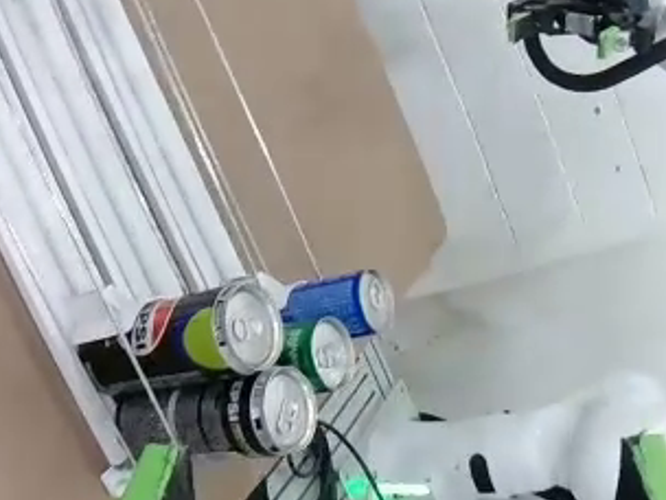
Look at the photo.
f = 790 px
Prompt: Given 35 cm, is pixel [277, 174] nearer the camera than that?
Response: no

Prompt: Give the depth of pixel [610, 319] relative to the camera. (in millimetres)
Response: I'd say 2040 mm.

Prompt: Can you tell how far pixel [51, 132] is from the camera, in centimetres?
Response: I'd estimate 53.6 cm.

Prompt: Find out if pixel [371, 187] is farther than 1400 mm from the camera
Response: no

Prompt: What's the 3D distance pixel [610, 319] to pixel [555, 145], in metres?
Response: Just about 0.487 m.

